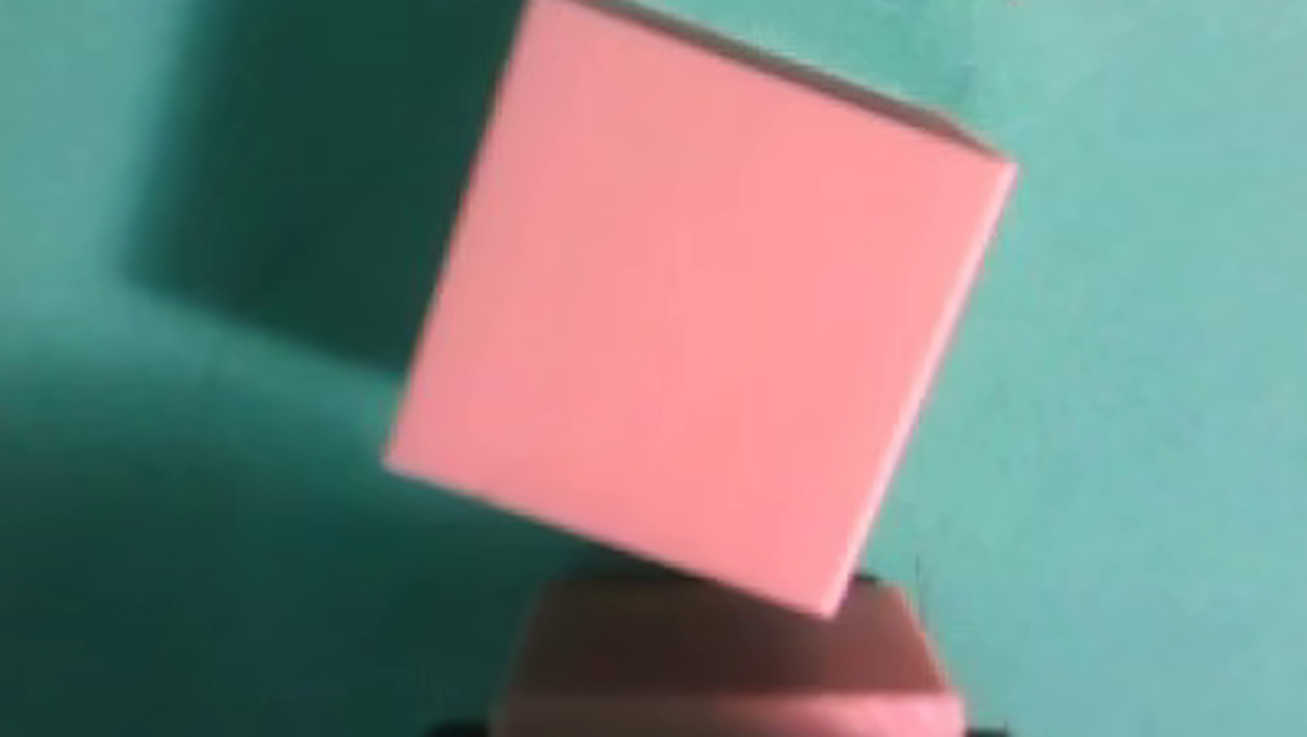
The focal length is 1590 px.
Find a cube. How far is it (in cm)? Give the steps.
Position in the image: (712, 246)
Opposite edges: (461, 220), (928, 384)
Span in pixels = √((928 - 461)² + (384 - 220)²) = 495 px
Real span ≈ 2.9 cm
Depth = focal length · real span / span in pixels = 1590 · 2.9 / 495 = 9.3 cm
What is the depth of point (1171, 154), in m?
0.12
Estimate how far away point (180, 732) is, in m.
0.13
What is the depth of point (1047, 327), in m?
0.12
